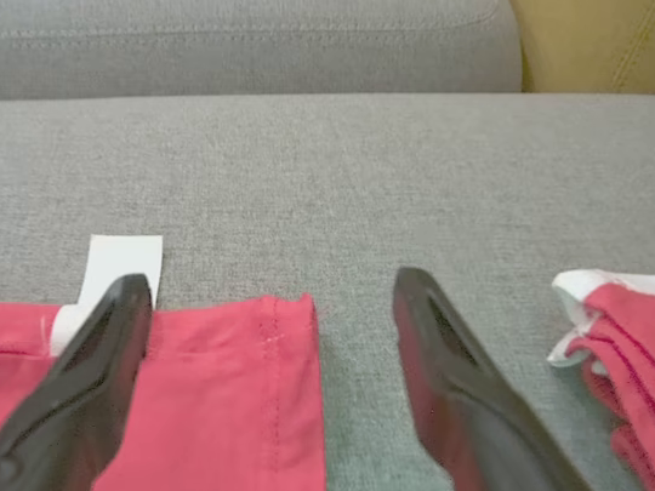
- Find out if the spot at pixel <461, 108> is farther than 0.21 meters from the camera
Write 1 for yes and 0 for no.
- 1
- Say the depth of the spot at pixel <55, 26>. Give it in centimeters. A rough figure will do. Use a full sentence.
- Along the camera's viewing axis, the spot at pixel <55, 26> is 39 centimeters out.
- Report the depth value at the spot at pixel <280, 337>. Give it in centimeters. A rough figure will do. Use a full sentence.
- Relative to the camera, the spot at pixel <280, 337> sits at a depth of 17 centimeters.
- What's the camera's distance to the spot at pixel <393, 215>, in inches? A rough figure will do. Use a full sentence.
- Looking through the camera, the spot at pixel <393, 215> is about 9 inches away.
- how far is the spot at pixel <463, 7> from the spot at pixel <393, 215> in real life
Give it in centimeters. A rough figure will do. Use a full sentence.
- The straight-line distance between the spot at pixel <393, 215> and the spot at pixel <463, 7> is 28 centimeters.
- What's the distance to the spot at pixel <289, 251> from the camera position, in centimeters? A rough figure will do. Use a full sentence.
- Measured from the camera, the spot at pixel <289, 251> is 21 centimeters away.
